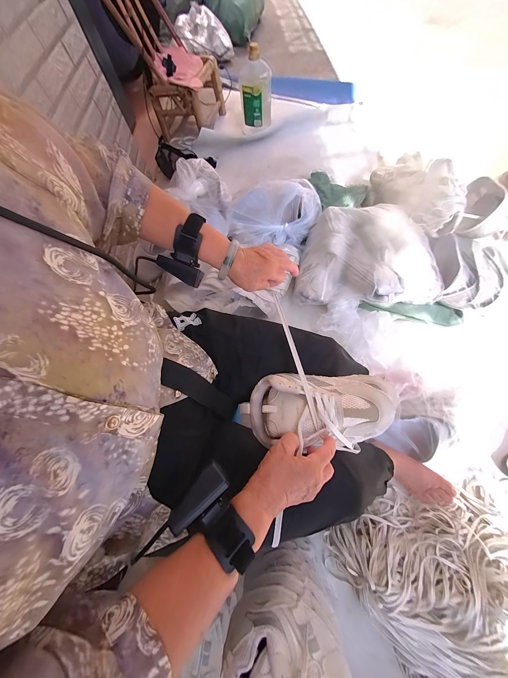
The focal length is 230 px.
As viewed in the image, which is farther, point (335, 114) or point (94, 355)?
point (335, 114)

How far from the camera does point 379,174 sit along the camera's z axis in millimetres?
1009

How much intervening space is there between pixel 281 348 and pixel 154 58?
1797 millimetres

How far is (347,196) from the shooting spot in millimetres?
1059

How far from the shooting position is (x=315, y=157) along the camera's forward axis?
126.3 centimetres

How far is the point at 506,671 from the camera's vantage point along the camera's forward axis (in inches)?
18.83

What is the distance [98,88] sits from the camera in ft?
2.84

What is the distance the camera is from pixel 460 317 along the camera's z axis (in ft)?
2.71

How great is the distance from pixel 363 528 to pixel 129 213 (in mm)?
829

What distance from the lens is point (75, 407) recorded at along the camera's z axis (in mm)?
150

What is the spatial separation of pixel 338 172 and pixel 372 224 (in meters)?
0.68

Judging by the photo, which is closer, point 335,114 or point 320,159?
point 320,159

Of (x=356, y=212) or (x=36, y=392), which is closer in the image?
(x=36, y=392)

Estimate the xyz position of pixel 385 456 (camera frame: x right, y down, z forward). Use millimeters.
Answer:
(330, 293, 576)

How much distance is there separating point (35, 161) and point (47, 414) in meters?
0.19

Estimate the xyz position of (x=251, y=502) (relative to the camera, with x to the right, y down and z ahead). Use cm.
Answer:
(-0.2, 17.3, 24.3)

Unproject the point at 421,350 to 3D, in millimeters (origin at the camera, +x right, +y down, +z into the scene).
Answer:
(621, 44, 851)

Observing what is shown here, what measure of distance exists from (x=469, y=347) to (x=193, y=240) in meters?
1.01

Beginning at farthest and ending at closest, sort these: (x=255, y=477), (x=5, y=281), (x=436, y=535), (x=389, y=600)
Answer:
(x=436, y=535), (x=389, y=600), (x=255, y=477), (x=5, y=281)

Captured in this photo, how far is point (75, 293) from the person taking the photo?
159 mm

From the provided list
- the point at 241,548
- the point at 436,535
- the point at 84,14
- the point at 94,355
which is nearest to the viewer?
the point at 94,355

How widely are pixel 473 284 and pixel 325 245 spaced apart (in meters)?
0.48

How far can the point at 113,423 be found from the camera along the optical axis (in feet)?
0.54
